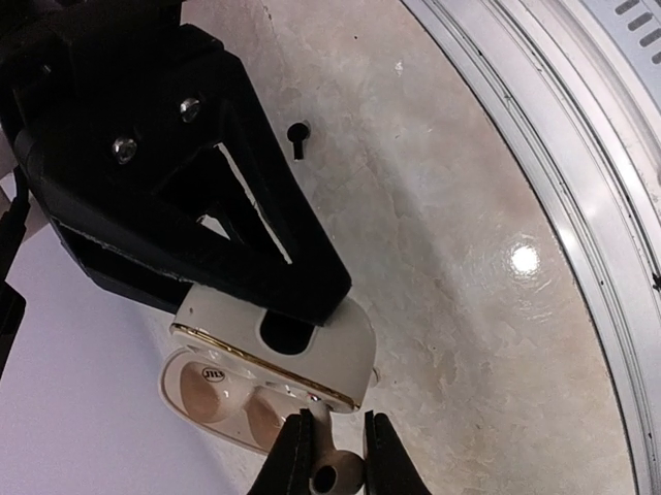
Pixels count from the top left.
the earbud located at (338, 469) distance (gripper tips) = 16 millimetres
